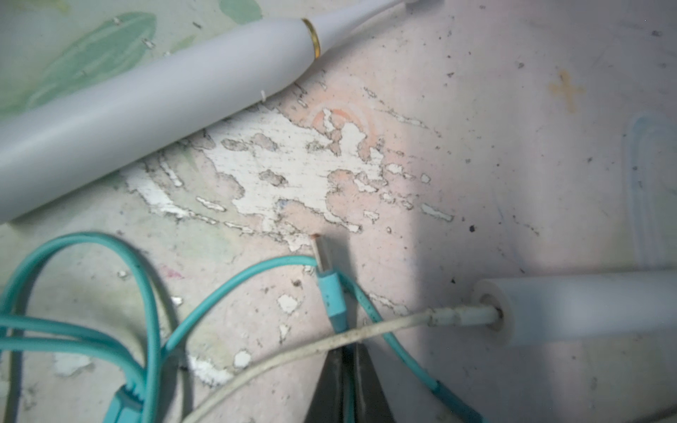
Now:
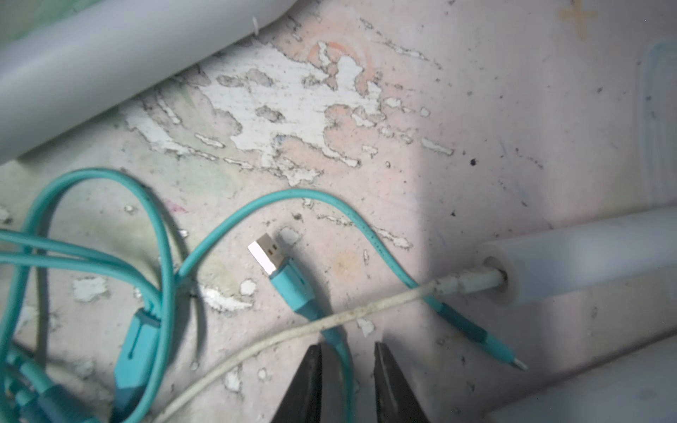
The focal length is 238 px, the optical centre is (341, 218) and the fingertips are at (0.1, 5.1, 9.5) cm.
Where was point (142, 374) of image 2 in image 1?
out of view
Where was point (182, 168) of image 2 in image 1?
[181, 232]
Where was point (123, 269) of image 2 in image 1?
[108, 347]
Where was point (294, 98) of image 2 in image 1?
[298, 163]
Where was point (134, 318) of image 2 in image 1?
[115, 397]
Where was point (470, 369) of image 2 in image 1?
out of view
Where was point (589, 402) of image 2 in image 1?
out of view
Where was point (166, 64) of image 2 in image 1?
[172, 132]
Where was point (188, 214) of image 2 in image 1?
[184, 279]
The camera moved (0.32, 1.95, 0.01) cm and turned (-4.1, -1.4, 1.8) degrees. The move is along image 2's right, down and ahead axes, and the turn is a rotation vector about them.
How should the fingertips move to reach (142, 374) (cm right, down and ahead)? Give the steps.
Match in image 1: out of view, so can't triangulate
Estimated depth ~ 8.3 cm
Right of the camera ~ -7.0 cm
Down from the camera ~ 5.1 cm
Offset = (right, down, depth) - fingertips = (-7.0, 5.1, 8.3) - (0.1, 5.1, 9.5) = (-7.1, 0.0, -1.2) cm
Is that point where the fingertips would close? no
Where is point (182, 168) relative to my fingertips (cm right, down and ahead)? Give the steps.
Match in image 1: (181, 232)
Lens distortion: small
With the camera's turn undone = (181, 232) rotated by (4.1, 1.4, -1.8) degrees = (190, 220)
Parallax in y = 220 - 168 = 52 px
Pixels from centre = 220 - 218 = 2 px
Depth = (focal length * move down - pixels from centre * move ahead) / parallax = (238 * 1.95 - 2 * 0.01) / 52 = (464.1 - 0.02) / 52 = 464.08 / 52 = 8.9 cm
Right of the camera = (x - centre x) * depth / focal length = (182 - 341) * 8.9 / 238 = -5.9 cm
Down from the camera = (y - centre y) * depth / focal length = (168 - 218) * 8.9 / 238 = -1.9 cm
Offset = (right, down, depth) - fingertips = (-5.9, -1.9, 8.9) - (0.1, 5.1, 9.5) = (-6.0, -7.0, -0.6) cm
Is that point where the fingertips would close? no
